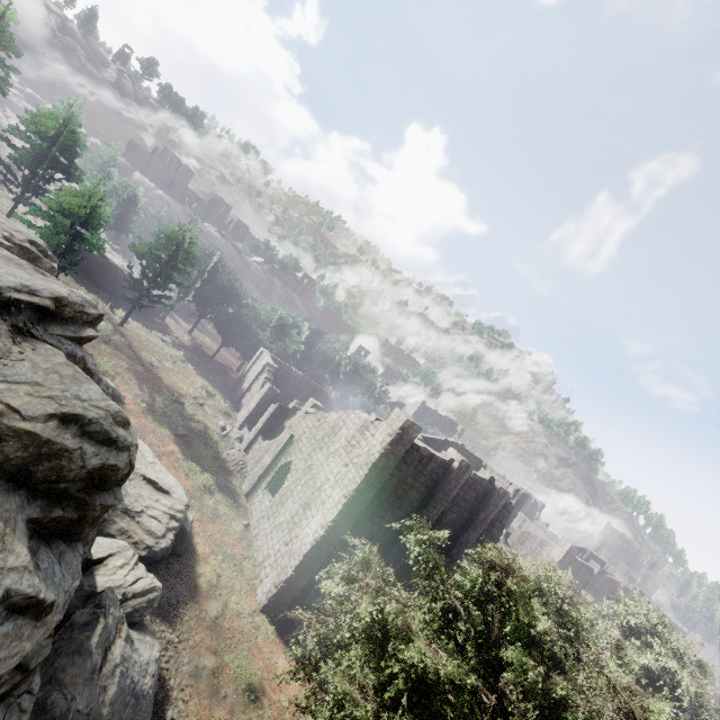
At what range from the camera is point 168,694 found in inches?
493

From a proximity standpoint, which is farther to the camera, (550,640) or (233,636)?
(233,636)

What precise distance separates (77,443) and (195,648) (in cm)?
1358

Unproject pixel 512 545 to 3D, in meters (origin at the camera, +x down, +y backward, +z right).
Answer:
(22.70, -44.16, 18.70)

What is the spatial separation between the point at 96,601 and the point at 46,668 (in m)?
1.88

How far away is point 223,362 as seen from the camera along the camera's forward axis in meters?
54.4

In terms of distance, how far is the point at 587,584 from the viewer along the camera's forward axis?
129 ft

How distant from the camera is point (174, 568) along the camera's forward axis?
1700cm

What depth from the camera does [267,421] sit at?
1241 inches

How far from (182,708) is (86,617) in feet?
19.5

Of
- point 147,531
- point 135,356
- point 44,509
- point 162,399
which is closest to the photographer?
point 44,509

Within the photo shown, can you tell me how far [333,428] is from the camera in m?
23.7

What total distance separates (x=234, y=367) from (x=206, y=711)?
1901 inches

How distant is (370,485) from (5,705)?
15.3m

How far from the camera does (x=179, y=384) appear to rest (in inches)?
1336

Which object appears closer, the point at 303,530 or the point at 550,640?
the point at 550,640

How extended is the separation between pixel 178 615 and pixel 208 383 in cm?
2786

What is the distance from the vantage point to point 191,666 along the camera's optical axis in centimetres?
1394

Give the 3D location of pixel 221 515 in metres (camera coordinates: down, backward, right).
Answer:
(10.00, -23.09, -8.91)

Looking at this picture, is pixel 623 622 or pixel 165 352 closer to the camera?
pixel 623 622

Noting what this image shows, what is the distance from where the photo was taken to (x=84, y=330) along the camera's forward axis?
8.99 metres

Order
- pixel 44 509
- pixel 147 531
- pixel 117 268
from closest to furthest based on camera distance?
pixel 44 509 < pixel 147 531 < pixel 117 268

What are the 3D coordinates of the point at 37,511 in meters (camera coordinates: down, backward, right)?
(2.39, -5.68, -5.09)
